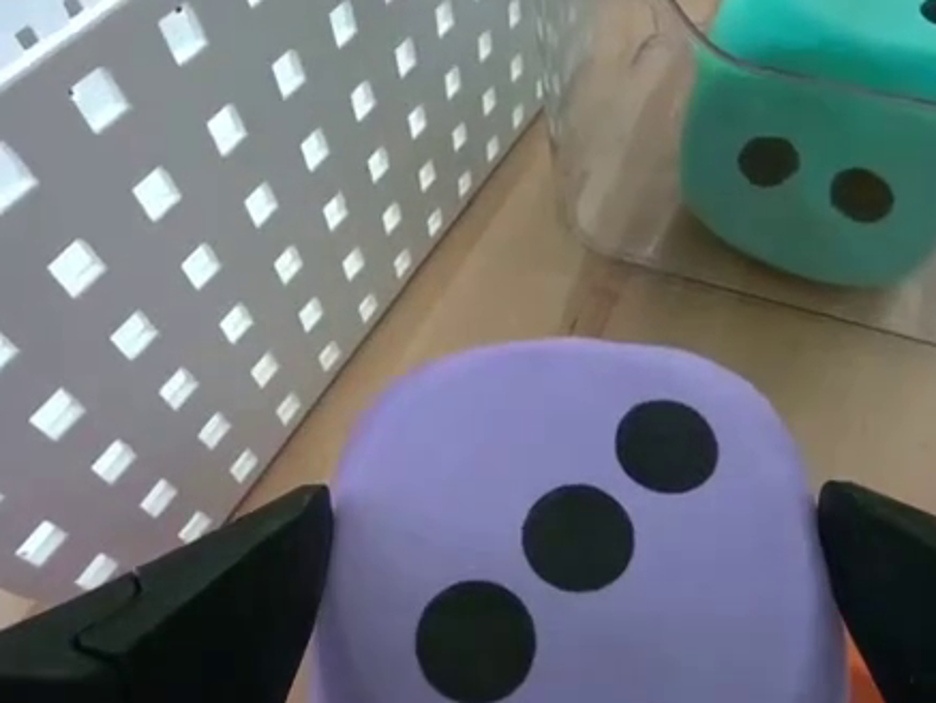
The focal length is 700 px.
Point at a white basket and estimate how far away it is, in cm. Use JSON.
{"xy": [146, 277], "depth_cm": 13.3}
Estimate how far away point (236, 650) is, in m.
0.078
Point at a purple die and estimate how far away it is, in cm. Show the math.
Position in the image: (572, 558)
Edge pixels: (333, 554), (819, 554)
Span in the image = 819 − 333 = 486 px
True span ≈ 7.0 cm
Depth = focal length × true span ÷ span in the image = 700 × 7.0 ÷ 486 = 10.1 cm
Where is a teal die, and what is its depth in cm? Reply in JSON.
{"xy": [872, 127], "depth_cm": 17.0}
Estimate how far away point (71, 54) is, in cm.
10.4
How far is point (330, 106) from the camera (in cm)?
16.3
